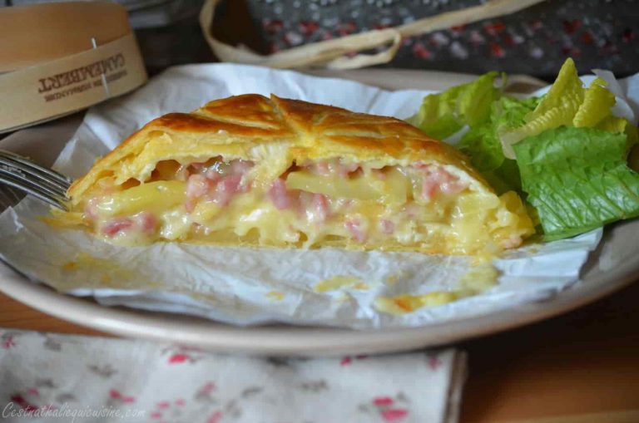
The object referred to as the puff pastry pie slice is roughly 5.9 inches long.
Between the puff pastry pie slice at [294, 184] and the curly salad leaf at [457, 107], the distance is 4.0 inches.
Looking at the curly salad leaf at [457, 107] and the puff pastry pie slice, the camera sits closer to the puff pastry pie slice.
